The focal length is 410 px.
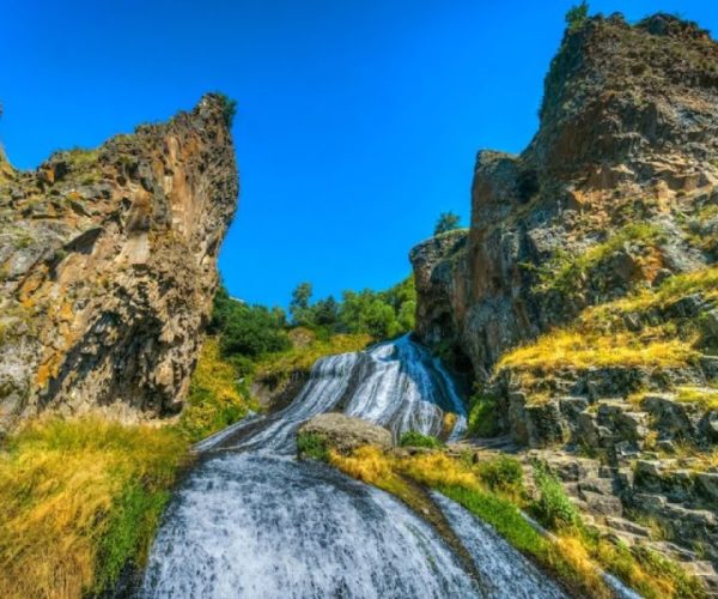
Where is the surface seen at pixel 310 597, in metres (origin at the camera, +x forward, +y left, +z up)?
(6.21, 0.74, -4.54)

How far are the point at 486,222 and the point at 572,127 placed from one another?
24.6ft

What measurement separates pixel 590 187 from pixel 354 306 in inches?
1588

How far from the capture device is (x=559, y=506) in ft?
31.9

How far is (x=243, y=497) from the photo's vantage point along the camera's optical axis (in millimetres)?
8922

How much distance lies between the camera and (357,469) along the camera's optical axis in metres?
11.9

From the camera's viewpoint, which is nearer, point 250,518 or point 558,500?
point 250,518

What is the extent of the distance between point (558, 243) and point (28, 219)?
22877 millimetres

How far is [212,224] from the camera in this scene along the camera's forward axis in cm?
2919

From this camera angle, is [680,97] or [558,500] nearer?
[558,500]

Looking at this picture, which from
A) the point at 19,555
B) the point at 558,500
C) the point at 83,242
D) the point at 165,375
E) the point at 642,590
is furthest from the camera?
the point at 165,375

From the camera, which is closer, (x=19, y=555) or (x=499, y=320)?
(x=19, y=555)

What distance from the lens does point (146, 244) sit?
60.1 feet

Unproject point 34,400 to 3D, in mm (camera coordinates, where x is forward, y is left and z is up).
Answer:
(11570, 9238, -2875)

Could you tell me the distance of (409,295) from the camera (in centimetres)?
6131

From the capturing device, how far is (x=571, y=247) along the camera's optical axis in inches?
823

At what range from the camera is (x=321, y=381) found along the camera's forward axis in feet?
96.6

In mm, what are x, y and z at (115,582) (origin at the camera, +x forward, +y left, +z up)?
(5902, 3532, -4105)

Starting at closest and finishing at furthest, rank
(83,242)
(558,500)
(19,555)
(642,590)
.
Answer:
1. (19,555)
2. (642,590)
3. (558,500)
4. (83,242)

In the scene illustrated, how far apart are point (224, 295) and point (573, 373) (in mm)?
33571

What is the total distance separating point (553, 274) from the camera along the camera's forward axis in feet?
67.1

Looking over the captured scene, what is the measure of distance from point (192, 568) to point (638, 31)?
35655mm

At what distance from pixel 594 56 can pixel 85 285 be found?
1175 inches
